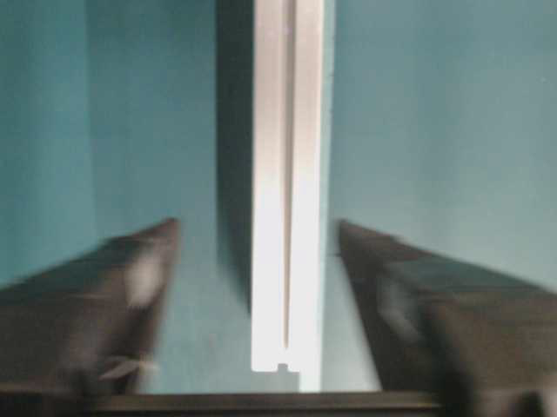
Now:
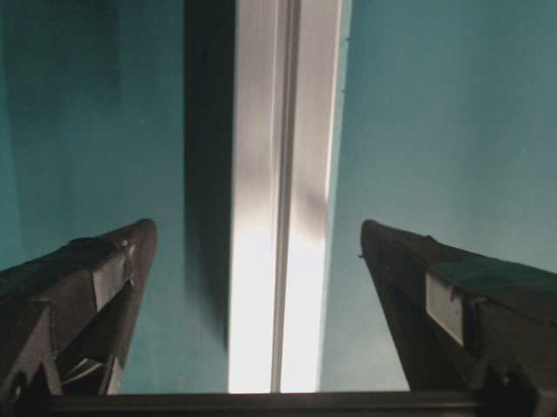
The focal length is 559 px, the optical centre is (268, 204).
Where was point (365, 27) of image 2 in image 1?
[357, 69]
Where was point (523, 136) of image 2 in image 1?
[475, 143]
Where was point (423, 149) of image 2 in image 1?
[402, 155]
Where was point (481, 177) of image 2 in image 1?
[447, 174]
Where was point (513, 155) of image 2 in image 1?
[469, 157]
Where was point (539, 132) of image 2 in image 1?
[486, 140]
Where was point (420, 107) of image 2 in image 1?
[399, 124]
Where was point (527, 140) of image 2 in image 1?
[478, 146]
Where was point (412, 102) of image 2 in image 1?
[392, 121]
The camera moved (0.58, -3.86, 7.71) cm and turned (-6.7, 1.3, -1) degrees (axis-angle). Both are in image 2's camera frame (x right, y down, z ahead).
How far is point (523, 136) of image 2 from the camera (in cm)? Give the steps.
Same point in image 1: (475, 143)
Lens distortion: small
Corrected for the turn = (475, 143) rotated by (6.7, -1.3, 1) degrees = (466, 80)
Disparity in x = 466 - 523 = -57 px
Pixels from centre = 466 - 268 = 198 px
Depth = (focal length × move right - pixels from centre × move ahead) / disparity = (559 × 0.58 - 198 × 7.71) / (-57) = (324.22 - 1526.58) / (-57) = -1202.36 / (-57) = 21.1 cm
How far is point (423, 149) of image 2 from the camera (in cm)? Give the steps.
Same point in image 1: (402, 155)
Lens distortion: small
Corrected for the turn = (402, 155) rotated by (6.7, -1.3, 1) degrees = (392, 91)
Disparity in y = 91 - 149 = -58 px
Pixels from centre = 91 - 204 = -113 px
Depth = (focal length × move down - pixels from centre × move ahead) / disparity = (559 × (-3.86) - (-113) × 7.71) / (-58) = (-2157.74 - (-871.23)) / (-58) = -1286.51 / (-58) = 22.2 cm
